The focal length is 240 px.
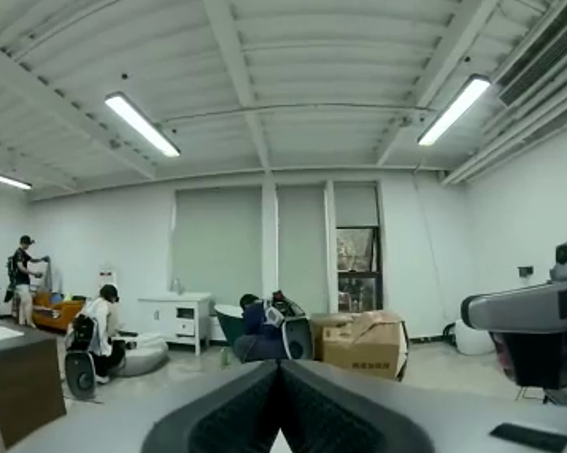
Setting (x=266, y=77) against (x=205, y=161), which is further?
(x=205, y=161)

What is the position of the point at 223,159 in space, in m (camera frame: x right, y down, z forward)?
(-0.933, -1.048, 3.608)

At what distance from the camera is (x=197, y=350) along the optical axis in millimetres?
2835

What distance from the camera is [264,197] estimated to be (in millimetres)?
3734

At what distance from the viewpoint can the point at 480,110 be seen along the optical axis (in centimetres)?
222.6

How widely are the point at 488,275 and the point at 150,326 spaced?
4.987m

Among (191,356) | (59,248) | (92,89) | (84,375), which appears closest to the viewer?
(84,375)

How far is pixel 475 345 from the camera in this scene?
230.8 centimetres

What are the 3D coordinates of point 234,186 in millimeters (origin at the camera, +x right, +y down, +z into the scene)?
(-802, -656, 3844)

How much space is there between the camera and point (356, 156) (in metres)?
3.512

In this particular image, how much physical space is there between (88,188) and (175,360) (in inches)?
136.03

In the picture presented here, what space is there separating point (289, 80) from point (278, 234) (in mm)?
2236

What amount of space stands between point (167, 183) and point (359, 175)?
319.5 cm

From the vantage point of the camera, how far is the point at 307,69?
1949 mm

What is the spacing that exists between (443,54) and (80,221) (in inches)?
224.01

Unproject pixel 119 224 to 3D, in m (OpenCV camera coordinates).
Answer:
(-2.851, -0.064, 3.680)

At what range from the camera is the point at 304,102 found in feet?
7.915

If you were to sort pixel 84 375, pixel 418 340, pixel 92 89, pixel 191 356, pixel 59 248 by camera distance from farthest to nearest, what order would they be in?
pixel 59 248 → pixel 418 340 → pixel 191 356 → pixel 92 89 → pixel 84 375

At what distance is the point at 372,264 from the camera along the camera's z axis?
144.13 inches

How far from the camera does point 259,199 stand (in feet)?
12.453

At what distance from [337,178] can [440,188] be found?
175.5 centimetres

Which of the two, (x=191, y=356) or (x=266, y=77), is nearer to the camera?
(x=266, y=77)

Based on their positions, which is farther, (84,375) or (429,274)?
(429,274)
